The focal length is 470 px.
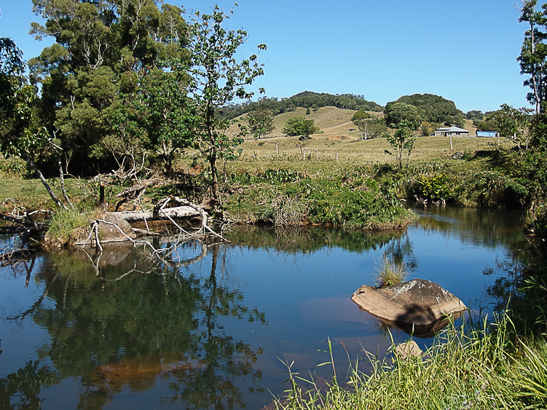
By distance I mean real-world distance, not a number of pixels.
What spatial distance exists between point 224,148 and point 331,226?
18.0 ft

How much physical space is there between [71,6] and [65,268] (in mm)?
21981

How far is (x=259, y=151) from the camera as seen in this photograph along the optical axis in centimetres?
4941

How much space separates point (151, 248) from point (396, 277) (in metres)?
8.11

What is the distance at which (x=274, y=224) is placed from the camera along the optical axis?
19.2m

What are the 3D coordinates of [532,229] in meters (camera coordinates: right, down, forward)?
(8.69, 0.81, 15.77)

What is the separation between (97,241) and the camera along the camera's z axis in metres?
14.5

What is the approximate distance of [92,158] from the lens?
99.4 ft

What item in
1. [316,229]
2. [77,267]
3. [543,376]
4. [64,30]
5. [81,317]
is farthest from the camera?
[64,30]

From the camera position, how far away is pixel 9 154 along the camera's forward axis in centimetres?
1379

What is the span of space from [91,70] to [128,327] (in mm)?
22566

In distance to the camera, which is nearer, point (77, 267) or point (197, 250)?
point (77, 267)

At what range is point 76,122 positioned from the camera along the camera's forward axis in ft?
85.9

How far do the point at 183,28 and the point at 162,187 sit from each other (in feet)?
22.3

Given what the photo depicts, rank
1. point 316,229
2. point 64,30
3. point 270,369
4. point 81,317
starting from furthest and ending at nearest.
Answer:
point 64,30 > point 316,229 > point 81,317 > point 270,369

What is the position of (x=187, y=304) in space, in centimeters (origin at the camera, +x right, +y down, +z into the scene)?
(-200, 231, 1092)

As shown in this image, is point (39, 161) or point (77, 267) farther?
point (39, 161)

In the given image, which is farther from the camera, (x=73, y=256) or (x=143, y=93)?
(x=143, y=93)

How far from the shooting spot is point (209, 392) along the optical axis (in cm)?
699

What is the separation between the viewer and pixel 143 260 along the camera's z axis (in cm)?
1449

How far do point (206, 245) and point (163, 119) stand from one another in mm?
6022

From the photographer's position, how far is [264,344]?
869 centimetres

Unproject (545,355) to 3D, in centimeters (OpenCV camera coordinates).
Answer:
(284, 157, 489)
